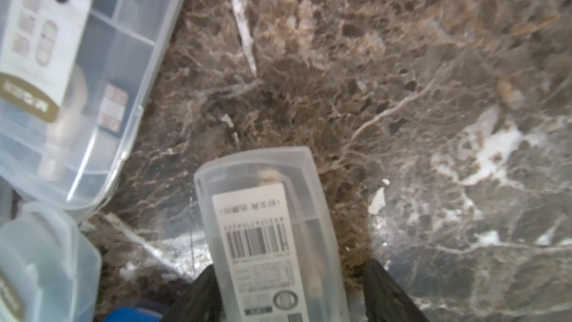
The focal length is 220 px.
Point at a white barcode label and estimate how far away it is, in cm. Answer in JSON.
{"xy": [253, 218], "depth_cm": 7.2}
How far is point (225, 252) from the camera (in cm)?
7.5
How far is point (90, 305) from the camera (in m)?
0.086
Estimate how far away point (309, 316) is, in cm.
7.7
